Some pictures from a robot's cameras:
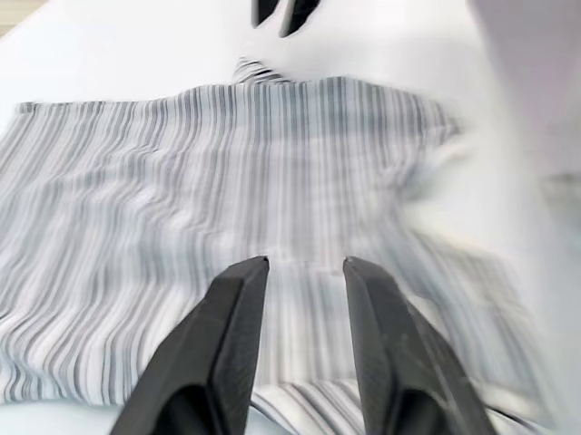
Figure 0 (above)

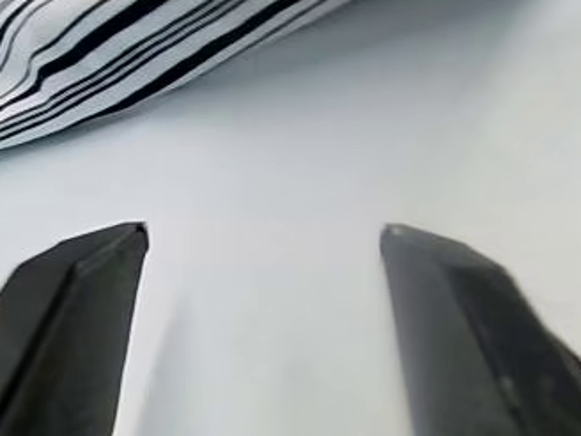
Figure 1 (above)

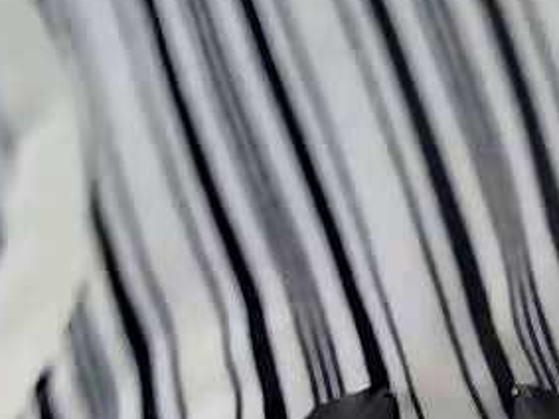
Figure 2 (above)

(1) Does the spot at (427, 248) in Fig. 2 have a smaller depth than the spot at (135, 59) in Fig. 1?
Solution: Yes.
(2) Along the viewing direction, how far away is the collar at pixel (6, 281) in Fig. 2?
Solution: About 0.134 m.
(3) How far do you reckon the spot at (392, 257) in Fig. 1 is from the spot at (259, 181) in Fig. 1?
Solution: About 0.038 m.
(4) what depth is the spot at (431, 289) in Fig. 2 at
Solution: About 0.100 m.
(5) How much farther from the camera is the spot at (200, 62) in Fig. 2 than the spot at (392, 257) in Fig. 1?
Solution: 0.025 m.
